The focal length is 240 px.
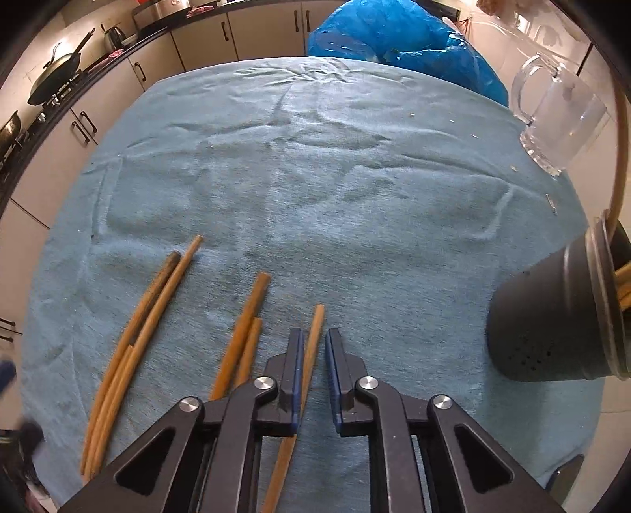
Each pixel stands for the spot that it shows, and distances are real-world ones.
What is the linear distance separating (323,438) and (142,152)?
300 millimetres

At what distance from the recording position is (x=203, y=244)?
0.484 ft

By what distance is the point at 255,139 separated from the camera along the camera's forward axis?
18.0cm

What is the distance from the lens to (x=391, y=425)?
0.186ft

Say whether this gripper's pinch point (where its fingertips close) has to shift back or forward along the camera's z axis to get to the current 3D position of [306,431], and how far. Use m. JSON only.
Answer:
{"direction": "back", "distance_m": 0.019}

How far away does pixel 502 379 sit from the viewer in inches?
4.36

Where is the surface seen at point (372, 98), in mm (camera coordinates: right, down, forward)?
(64, -184, 200)

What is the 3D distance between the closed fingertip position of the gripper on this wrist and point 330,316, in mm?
16

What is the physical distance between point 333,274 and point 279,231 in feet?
0.142

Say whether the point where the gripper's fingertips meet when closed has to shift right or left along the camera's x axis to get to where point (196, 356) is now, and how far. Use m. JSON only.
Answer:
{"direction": "left", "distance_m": 0.067}

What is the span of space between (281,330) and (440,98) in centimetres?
31.5

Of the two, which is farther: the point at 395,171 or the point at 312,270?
the point at 395,171

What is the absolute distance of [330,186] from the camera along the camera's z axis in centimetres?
16.0

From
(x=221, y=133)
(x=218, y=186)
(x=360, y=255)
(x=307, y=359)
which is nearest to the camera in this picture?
(x=307, y=359)

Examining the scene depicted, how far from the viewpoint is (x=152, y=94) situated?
0.811 ft

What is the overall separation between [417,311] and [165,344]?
154 mm

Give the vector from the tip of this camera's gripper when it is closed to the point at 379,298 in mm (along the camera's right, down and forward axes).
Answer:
(38, -22, 4)

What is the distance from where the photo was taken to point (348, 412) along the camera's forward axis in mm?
69

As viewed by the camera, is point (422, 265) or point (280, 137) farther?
point (280, 137)

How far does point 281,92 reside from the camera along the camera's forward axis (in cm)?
20.7

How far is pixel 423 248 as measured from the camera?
143 millimetres

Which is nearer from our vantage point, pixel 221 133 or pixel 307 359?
pixel 307 359

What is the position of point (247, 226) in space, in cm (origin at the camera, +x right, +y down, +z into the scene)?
(-4.1, -3.0, 15.1)

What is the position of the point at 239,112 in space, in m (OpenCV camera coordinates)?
(-0.072, -0.162, 0.197)

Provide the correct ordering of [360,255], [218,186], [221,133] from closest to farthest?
1. [360,255]
2. [218,186]
3. [221,133]

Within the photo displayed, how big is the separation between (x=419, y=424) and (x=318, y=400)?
2.56 inches

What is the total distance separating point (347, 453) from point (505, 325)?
0.116 meters
